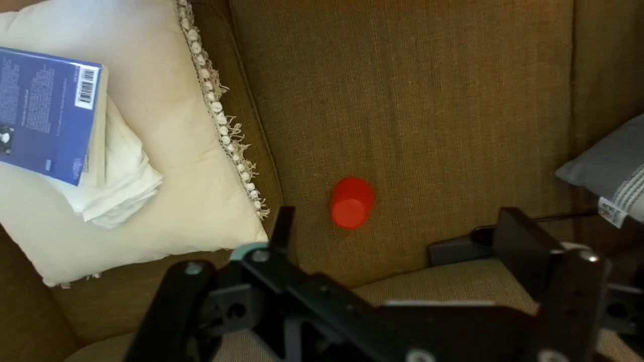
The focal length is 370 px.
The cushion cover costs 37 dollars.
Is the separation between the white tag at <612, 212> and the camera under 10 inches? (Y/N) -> N.
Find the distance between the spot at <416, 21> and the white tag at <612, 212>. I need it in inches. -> Approximately 17 inches.
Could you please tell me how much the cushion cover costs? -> The cushion cover costs 37 dollars.
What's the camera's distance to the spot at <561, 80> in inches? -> Approximately 24 inches.
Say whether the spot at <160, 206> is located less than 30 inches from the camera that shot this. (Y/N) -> Y.
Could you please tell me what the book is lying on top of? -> A folded white cloth on a cushion
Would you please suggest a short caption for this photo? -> Robot gripper above a sofa
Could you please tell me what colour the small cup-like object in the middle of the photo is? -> Red
